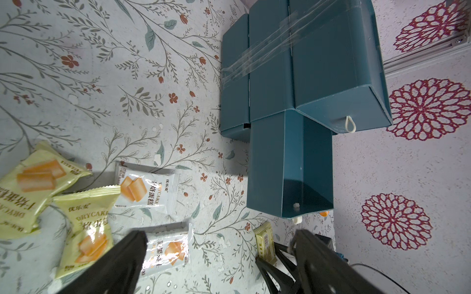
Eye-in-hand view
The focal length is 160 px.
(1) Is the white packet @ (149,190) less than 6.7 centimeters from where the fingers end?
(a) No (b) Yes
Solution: a
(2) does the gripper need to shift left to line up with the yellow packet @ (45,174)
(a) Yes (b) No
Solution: a
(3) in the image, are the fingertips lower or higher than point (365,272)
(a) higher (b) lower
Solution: a
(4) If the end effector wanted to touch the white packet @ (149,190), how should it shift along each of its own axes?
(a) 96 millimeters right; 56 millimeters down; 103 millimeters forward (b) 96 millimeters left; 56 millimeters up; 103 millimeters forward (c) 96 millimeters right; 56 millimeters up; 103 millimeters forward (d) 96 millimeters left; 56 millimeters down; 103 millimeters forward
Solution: d
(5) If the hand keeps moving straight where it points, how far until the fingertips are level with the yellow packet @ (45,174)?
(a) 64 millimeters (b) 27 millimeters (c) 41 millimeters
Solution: a
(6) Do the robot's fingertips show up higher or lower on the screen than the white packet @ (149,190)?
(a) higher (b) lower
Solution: b
